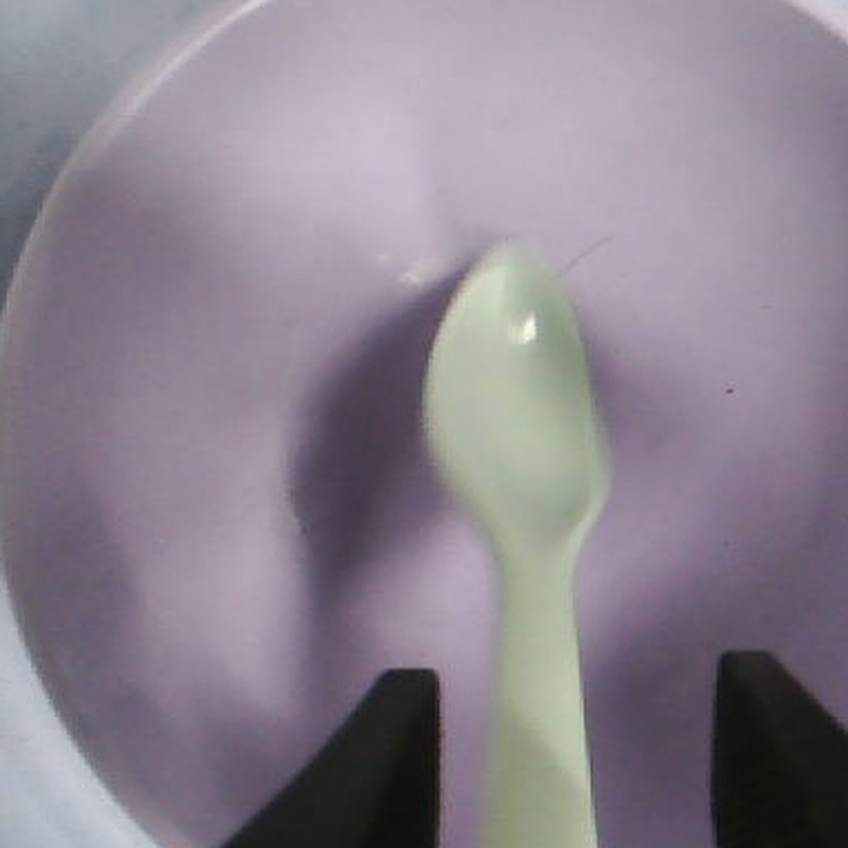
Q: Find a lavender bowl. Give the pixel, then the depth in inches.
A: (820,416), 7.0 inches
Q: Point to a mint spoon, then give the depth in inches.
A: (520,416), 6.7 inches
